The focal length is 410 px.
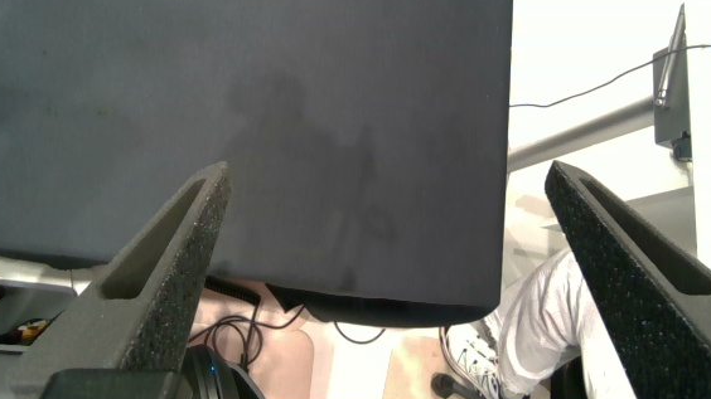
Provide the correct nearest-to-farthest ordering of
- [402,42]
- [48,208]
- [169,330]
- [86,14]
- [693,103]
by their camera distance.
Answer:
[169,330] → [48,208] → [86,14] → [402,42] → [693,103]

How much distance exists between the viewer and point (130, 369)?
0.067m

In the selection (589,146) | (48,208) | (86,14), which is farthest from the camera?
(589,146)

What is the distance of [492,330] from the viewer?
1.035m

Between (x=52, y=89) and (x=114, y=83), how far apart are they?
0.137 feet

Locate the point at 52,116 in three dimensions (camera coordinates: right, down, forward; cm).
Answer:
(-22.4, -6.2, 29.7)

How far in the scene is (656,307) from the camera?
8.0 cm

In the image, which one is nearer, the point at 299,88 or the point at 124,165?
the point at 124,165

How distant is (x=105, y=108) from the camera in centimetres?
30.8

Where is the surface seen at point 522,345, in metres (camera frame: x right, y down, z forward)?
(0.358, 0.314, 0.883)

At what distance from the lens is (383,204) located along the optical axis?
0.366 meters

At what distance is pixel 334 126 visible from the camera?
0.362 m

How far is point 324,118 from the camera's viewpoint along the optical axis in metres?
0.361

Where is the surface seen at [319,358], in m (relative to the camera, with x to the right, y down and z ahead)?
(-0.090, 0.397, 1.026)

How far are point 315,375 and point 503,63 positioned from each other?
2.844 ft

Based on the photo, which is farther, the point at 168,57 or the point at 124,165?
the point at 168,57

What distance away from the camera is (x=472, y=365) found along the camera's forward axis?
3.434ft

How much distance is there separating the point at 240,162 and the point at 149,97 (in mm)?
87

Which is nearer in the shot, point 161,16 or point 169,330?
point 169,330

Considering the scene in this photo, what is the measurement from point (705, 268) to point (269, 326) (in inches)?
39.41

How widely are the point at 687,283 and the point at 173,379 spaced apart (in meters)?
0.100

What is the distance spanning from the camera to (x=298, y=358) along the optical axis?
3.315 ft

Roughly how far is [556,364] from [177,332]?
935 millimetres
